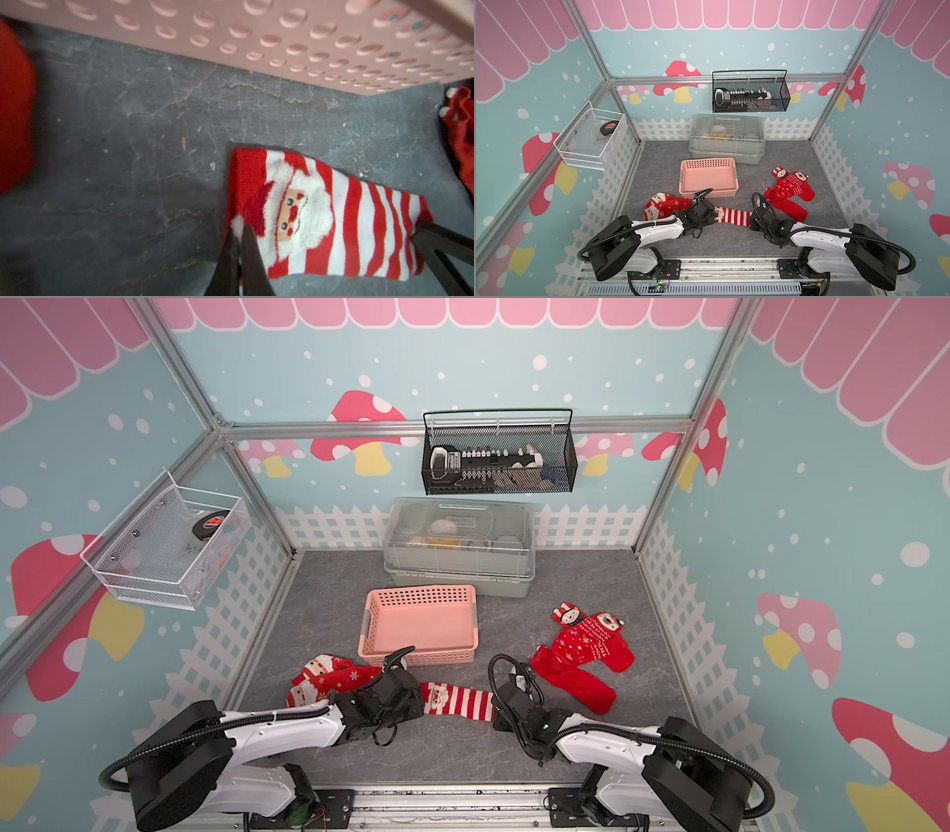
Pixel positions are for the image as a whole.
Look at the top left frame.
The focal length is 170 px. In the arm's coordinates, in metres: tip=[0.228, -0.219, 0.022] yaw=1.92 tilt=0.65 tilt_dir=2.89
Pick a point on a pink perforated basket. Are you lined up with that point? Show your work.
Pink perforated basket: pixel (281, 38)
Spot straight below the gripper: (232, 228)
Gap right in the picture ≈ 0.007 m
Gap up in the picture ≈ 0.093 m
Picture right, in the arm's axes = (cos(yaw), sin(yaw)) = (cos(1.92), sin(1.92)) = (-0.342, 0.940)
Picture up, in the arm's axes = (-sin(yaw), cos(yaw)) = (-0.940, -0.342)
Move = gap right * picture right + gap up * picture up = 0.007 * (-0.342, 0.940) + 0.093 * (-0.940, -0.342) = (-0.090, -0.025) m
New position = tip + move = (0.228, -0.219) + (-0.090, -0.025) = (0.138, -0.244) m
Length of the move = sqrt((-0.090)^2 + (-0.025)^2) = 0.093 m
Lined up (within 0.02 m)? 0.093 >= 0.02, so no
